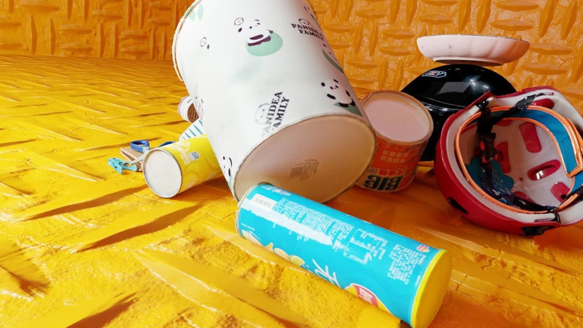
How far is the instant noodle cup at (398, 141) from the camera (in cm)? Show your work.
Endpoints: (390, 89), (390, 192)
Real size ≈ 17.1 cm
Size in pixels = 192 − 89 = 103 px
Focal length ≈ 420 px
Distance = focal length × real size ÷ size in pixels = 420 × 17.1 ÷ 103 = 69.7 cm
